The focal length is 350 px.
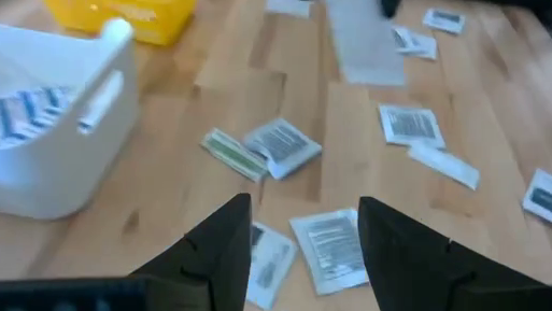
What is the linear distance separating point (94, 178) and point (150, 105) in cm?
9.4

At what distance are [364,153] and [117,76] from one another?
0.672ft

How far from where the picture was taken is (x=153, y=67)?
1.150 ft

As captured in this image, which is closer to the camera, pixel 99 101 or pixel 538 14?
pixel 99 101

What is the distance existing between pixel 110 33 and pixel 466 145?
318 mm

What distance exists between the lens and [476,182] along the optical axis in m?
0.293

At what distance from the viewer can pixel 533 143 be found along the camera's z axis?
0.333 m

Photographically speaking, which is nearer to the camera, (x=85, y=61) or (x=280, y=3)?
(x=85, y=61)

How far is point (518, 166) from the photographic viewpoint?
31.1 centimetres

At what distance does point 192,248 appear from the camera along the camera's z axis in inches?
2.80

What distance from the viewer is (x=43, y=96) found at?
0.963ft

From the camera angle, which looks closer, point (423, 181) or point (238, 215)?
point (238, 215)

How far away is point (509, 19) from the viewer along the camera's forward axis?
1.670 ft

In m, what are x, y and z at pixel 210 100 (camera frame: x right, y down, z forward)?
(-0.062, -0.052, 0.328)

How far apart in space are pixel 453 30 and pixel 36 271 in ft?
1.713

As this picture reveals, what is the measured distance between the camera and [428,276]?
67mm

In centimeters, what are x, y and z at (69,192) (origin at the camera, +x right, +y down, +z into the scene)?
(-13.2, 2.3, 22.2)

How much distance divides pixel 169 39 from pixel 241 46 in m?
0.078

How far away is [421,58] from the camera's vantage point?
1.356ft

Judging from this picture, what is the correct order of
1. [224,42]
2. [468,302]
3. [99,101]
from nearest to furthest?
[468,302]
[99,101]
[224,42]

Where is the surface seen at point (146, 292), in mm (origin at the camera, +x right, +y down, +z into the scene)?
(-14, 15, 38)

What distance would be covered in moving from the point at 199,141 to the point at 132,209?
78 millimetres

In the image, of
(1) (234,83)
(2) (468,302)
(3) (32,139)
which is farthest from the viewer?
(1) (234,83)
